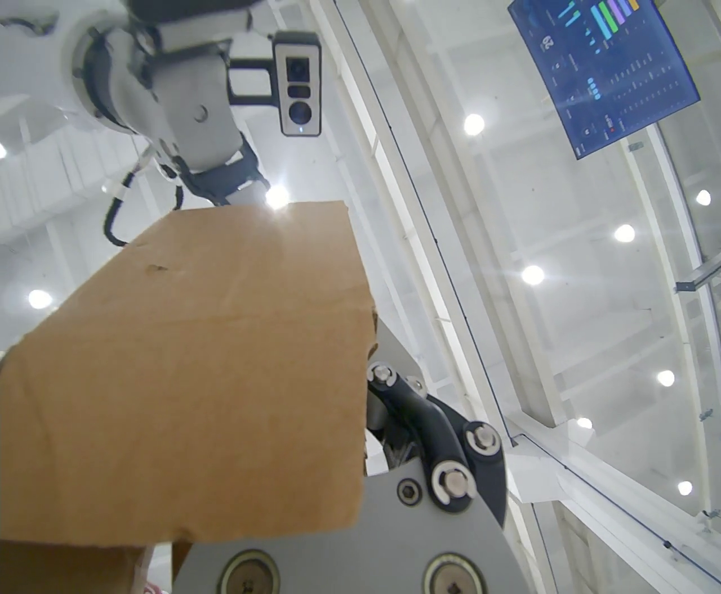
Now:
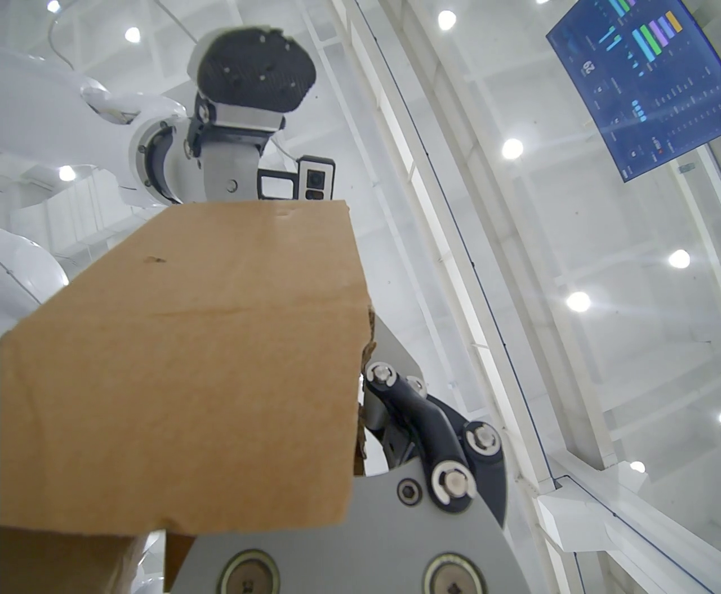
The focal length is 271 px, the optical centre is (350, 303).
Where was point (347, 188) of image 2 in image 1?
[310, 164]
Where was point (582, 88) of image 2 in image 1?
[540, 64]
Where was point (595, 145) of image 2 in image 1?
[552, 123]
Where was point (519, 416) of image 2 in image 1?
[479, 383]
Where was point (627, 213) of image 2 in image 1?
[579, 190]
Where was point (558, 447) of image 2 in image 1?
[514, 409]
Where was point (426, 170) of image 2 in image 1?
[389, 144]
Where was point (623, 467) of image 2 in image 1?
[572, 424]
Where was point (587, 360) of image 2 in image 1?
[539, 329]
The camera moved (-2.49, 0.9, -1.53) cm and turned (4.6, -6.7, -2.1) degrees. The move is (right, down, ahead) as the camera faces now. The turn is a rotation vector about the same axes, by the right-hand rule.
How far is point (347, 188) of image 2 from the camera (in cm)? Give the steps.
Match in image 1: (310, 164)
Lens distortion: small
Without the rotation = (310, 164) rotated by (-4.6, 6.7, 2.1) degrees = (347, 191)
Parallax in y = 191 - 188 = 3 px, too small to triangulate
Depth by eye ≈ 520.3 cm
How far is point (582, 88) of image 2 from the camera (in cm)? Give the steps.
Match in image 1: (540, 64)
Lens distortion: too large to triangulate
Depth by eye ≈ 210.1 cm
